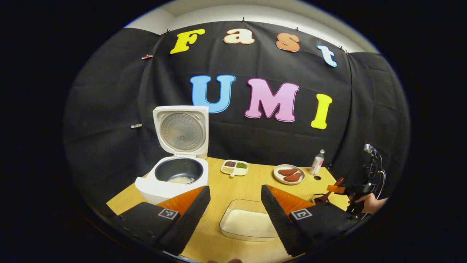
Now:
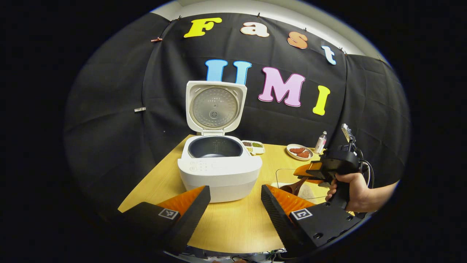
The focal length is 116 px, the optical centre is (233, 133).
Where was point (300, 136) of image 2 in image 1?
[296, 154]
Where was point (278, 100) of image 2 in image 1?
[268, 115]
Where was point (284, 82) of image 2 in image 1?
[274, 94]
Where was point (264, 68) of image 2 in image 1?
[249, 81]
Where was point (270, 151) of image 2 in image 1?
[253, 172]
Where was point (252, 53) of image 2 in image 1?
[236, 64]
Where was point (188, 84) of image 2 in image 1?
[154, 111]
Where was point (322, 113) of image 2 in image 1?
[323, 126]
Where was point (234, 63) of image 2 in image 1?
[217, 77]
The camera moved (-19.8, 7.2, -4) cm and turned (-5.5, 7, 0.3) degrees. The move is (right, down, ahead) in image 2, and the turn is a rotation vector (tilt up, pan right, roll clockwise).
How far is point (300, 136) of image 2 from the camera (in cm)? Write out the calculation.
In image 1: (296, 154)
Lens distortion: too large to triangulate
Depth ≈ 90.1 cm
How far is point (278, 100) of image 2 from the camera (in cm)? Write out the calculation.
In image 1: (268, 115)
Lens distortion: too large to triangulate
Depth ≈ 79.1 cm
